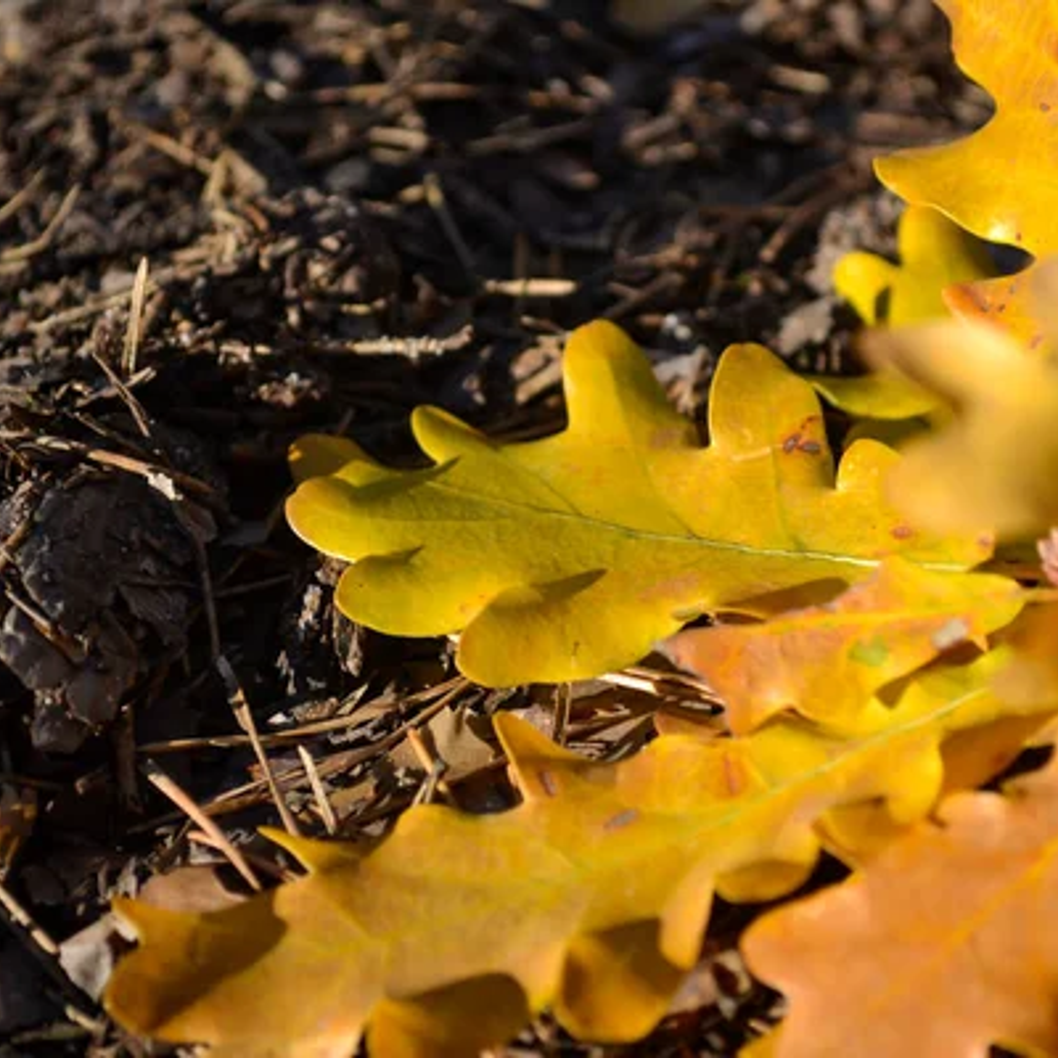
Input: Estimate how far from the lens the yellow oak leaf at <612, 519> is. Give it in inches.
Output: roughly 11.9 inches
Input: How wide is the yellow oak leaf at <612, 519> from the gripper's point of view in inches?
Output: roughly 1.8 inches
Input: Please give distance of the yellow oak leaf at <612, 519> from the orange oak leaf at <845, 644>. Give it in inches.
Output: roughly 1.6 inches
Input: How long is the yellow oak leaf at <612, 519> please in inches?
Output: roughly 3.6 inches
